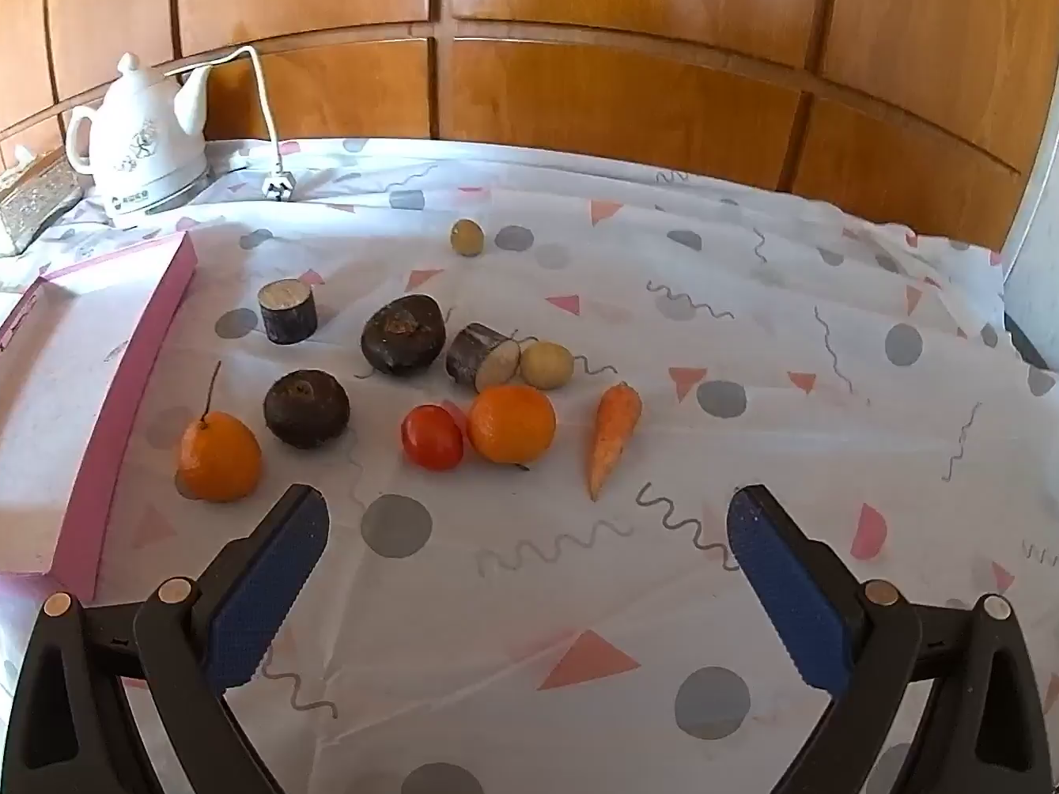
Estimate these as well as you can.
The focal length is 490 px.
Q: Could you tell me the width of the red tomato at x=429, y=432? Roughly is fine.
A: Approximately 1 inch
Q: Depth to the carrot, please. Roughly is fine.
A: Approximately 9 inches
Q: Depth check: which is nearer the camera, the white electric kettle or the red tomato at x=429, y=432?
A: The red tomato
